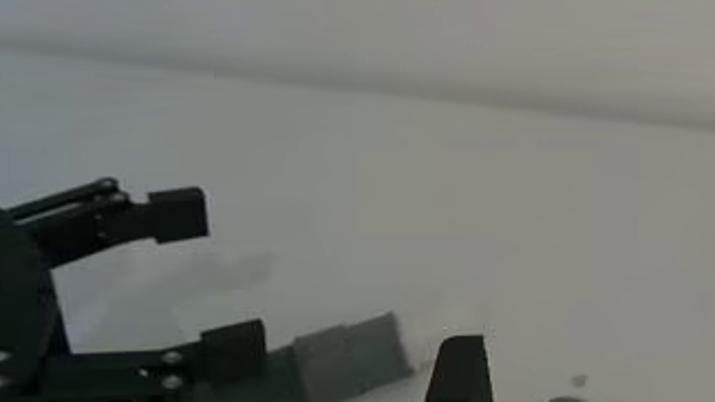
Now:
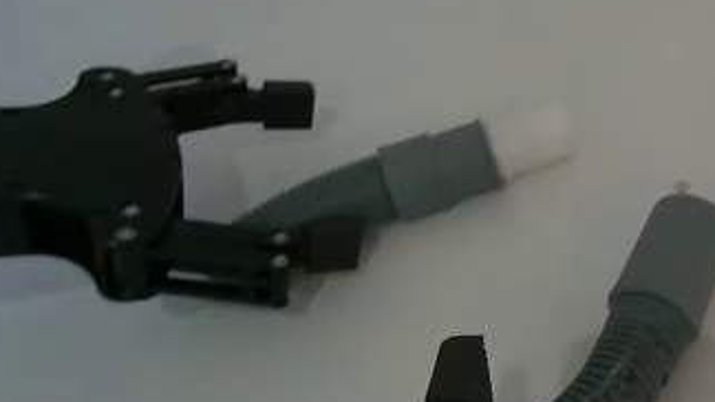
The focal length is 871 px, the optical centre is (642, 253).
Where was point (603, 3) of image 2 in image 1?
[524, 196]
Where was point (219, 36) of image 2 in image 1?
hidden
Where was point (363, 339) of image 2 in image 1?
out of view
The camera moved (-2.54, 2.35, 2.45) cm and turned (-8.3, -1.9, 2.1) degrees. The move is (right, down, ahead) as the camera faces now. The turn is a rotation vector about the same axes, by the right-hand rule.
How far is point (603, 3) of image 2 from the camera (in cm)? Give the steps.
Match in image 1: (524, 196)
Lens distortion: small
Without the rotation = (524, 196) rotated by (8.3, 1.9, -2.1) degrees = (547, 72)
Shift in y = 72 - 3 = 69 px
Pixels from centre = 72 - 253 = -181 px
Depth = (focal length * move down - pixels from centre * move ahead) / shift = (871 * 2.35 - (-181) * 2.45) / 69 = (2046.85 - (-443.45)) / 69 = 2490.3 / 69 = 36.1 cm
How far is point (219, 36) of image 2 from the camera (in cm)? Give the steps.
Match in image 1: hidden, so can't triangulate
Depth by eye ≈ 37.1 cm
